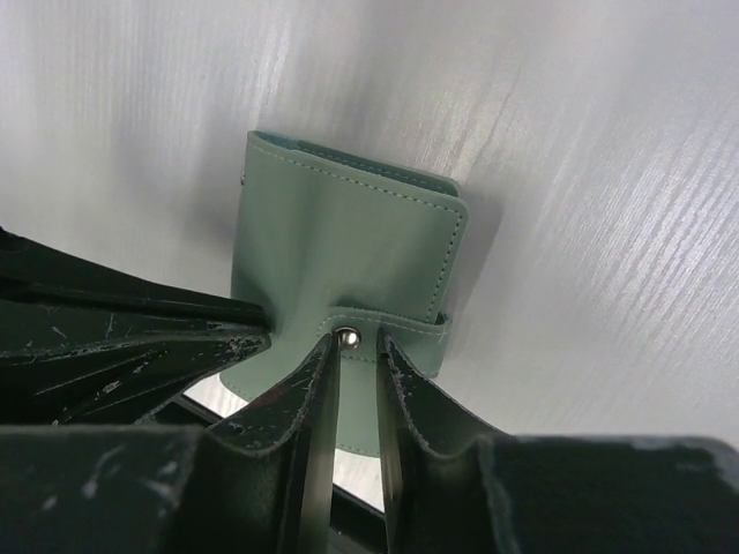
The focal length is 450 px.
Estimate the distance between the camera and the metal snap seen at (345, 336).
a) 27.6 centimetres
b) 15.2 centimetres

b

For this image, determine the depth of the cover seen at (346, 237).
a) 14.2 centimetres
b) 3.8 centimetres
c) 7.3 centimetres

a

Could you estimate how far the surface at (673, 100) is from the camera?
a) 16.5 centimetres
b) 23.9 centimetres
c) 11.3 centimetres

c

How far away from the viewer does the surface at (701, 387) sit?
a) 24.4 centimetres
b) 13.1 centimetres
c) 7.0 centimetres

b

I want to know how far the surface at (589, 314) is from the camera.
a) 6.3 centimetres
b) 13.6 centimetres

b

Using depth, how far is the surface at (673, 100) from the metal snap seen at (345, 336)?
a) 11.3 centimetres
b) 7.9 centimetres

a

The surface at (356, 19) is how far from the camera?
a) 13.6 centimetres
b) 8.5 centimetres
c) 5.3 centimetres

a

